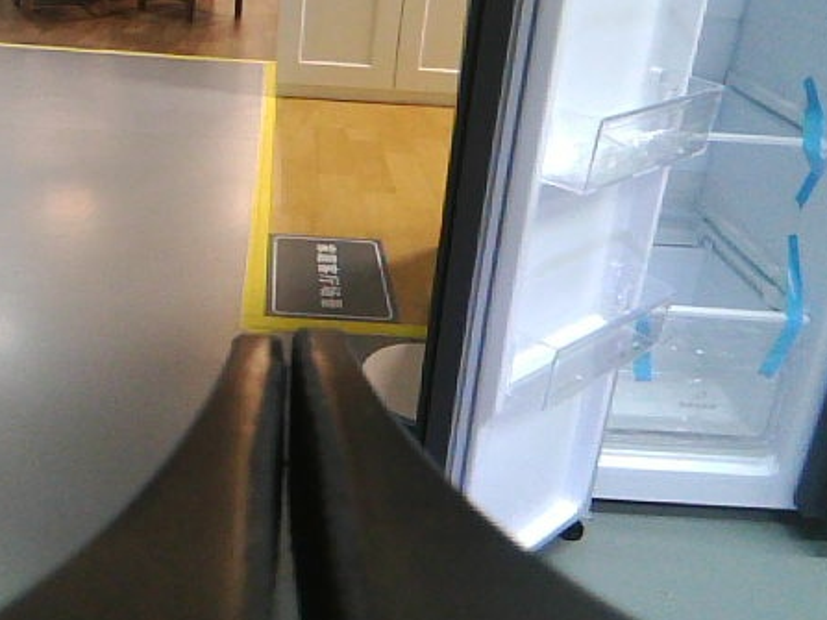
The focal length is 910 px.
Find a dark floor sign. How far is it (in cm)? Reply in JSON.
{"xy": [320, 274], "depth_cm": 222.1}
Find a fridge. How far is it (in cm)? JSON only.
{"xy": [663, 321], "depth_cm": 127.1}
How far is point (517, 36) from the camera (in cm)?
92.0
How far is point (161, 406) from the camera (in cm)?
168.5
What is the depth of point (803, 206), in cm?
143.8
